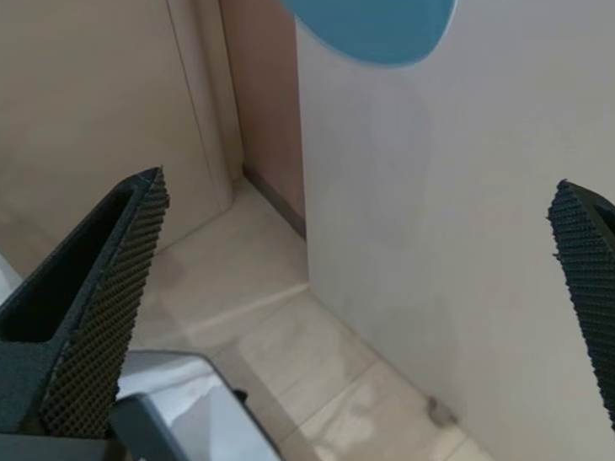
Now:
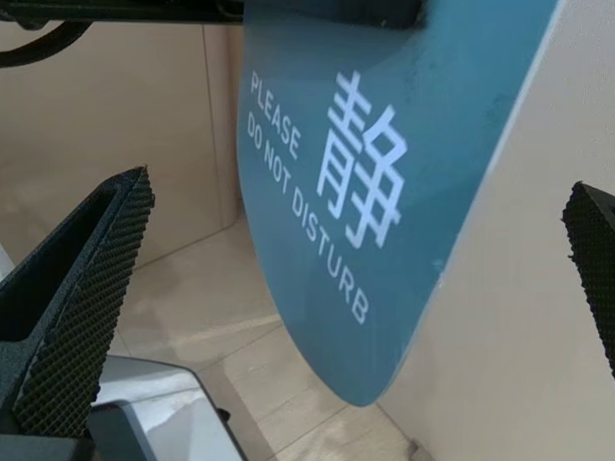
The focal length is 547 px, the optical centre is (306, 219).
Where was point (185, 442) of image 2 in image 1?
[206, 427]
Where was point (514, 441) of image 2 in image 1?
[527, 385]
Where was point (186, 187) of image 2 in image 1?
[178, 177]
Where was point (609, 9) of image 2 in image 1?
out of view
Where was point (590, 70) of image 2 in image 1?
[553, 5]
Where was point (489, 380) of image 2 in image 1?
[496, 329]
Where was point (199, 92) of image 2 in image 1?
[176, 80]
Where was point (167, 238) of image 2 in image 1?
[166, 230]
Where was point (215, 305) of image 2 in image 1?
[222, 290]
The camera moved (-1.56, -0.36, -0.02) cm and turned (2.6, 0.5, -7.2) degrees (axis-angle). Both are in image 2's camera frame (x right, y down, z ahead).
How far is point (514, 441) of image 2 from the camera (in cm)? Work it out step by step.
Match in image 1: (527, 385)
Lens distortion: small
Corrected for the turn = (527, 385) rotated by (-2.6, -0.5, 7.2) degrees = (501, 438)
Disparity in x = 501 - 514 = -13 px
Pixels from centre = 501 - 306 = 195 px
Depth = (focal length · move right - pixels from centre · move ahead) / disparity = (547 · (-1.56) - 195 · (-0.02)) / (-13) = (-853.32 - (-3.9)) / (-13) = -849.42 / (-13) = 65.3 cm
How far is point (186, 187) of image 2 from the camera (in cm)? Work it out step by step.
Match in image 1: (178, 177)
Lens distortion: small
Corrected for the turn = (178, 177) rotated by (-2.6, -0.5, 7.2) degrees = (178, 186)
Disparity in x = 178 - 186 = -8 px, too small to triangulate
Depth by eye ≈ 102.5 cm
